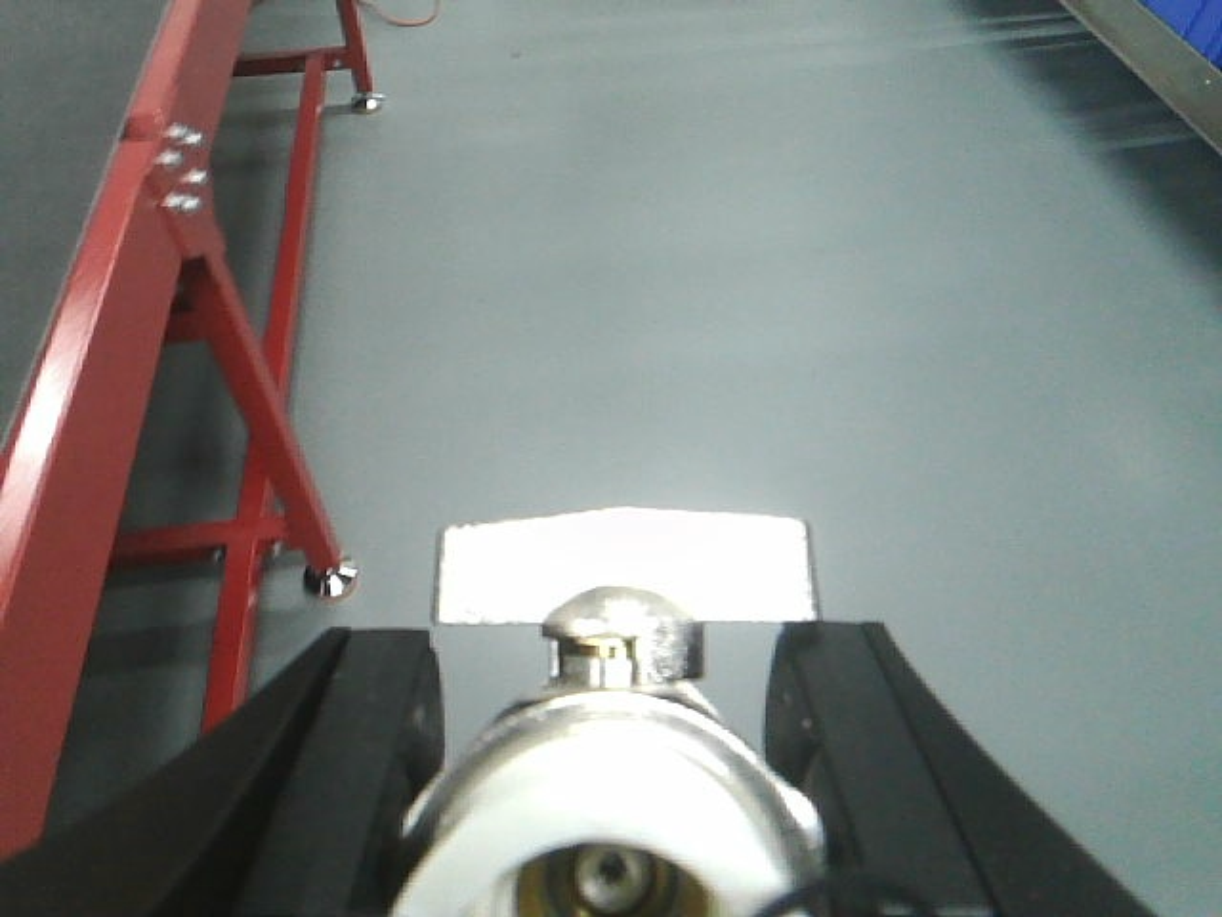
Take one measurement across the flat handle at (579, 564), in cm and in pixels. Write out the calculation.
True size ≈ 5.6 cm
Edges: (437, 566), (810, 563)
Apparent size = √((810 - 437)² + (566 - 563)²) = 373 px
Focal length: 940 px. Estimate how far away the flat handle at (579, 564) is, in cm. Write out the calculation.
Distance from the camera = focal length × true size / apparent size = 940 × 5.6 / 373 = 14.1 cm
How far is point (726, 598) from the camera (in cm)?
13.3
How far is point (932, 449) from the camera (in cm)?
150.6
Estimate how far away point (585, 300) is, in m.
1.767
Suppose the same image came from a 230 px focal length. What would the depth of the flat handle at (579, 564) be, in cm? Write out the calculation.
Distance from the camera = focal length × true size / apparent size = 230 × 5.6 / 373 = 3.5 cm
